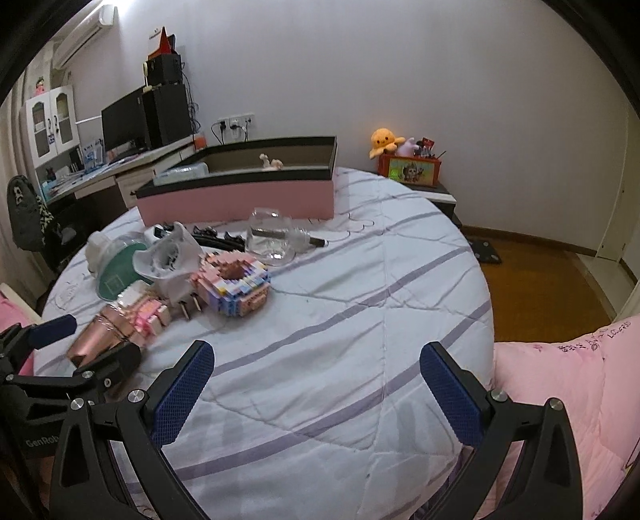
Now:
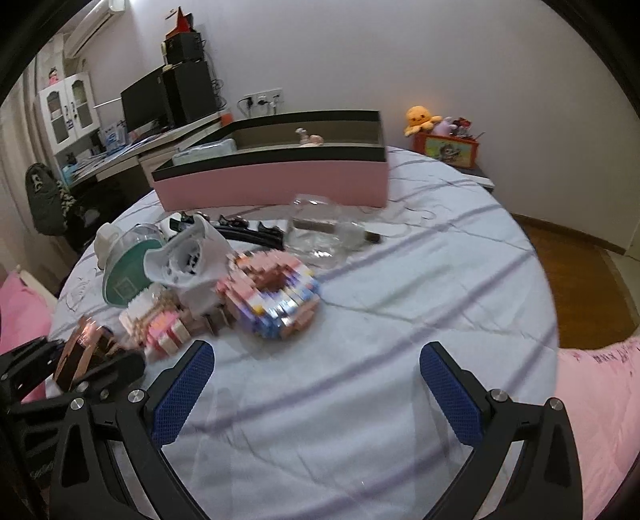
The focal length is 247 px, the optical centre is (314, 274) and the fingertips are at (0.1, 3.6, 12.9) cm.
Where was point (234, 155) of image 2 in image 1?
[207, 178]
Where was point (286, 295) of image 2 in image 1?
[244, 281]
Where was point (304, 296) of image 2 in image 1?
[257, 282]
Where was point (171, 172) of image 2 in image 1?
[151, 191]
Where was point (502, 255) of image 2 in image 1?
[433, 251]
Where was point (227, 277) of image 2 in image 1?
[199, 269]
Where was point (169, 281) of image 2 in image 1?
[153, 275]
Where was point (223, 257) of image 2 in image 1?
[196, 256]
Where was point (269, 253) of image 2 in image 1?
[231, 252]
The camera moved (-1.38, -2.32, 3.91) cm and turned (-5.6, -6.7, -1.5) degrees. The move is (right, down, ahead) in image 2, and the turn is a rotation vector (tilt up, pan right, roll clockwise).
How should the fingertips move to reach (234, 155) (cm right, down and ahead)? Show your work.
In image 1: (207, 178)
Lens distortion: too large to triangulate
Depth ≈ 20.8 cm
Right of the camera ≈ -7.7 cm
Down from the camera ≈ -11.3 cm
From the fingertips = (right, down, depth) − fingertips = (-7.7, -11.3, 20.8) − (0.1, 3.6, 12.9) = (-7.8, -14.9, 7.9) cm
If I closed now, would that point be between the fingertips? no
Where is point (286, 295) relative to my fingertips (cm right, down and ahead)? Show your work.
In image 1: (244, 281)
Lens distortion: small
With the camera's turn undone = (244, 281) rotated by (5.6, 6.7, 1.5) degrees = (274, 256)
Disparity in y = 256 − 295 = -39 px
Pixels from centre = 256 − 274 = -18 px
Depth = (focal length × move down − pixels from centre × move ahead) ÷ disparity = (247 × (-2.32) − (-18) × 3.91) ÷ (-39) = (-573.04 − (-70.38)) ÷ (-39) = -502.66 ÷ (-39) = 12.9 cm
Right of the camera = (x − centre x) × depth ÷ focal length = (286 − 314) × 12.9 ÷ 247 = -1.5 cm
Down from the camera = (y − centre y) × depth ÷ focal length = (295 − 274) × 12.9 ÷ 247 = 1.1 cm
From the fingertips = (right, down, depth) − fingertips = (-1.5, 1.1, 12.9) − (0.1, 3.6, 12.9) = (-1.6, -2.5, 0.0) cm
If I closed now, would that point be between the fingertips? no
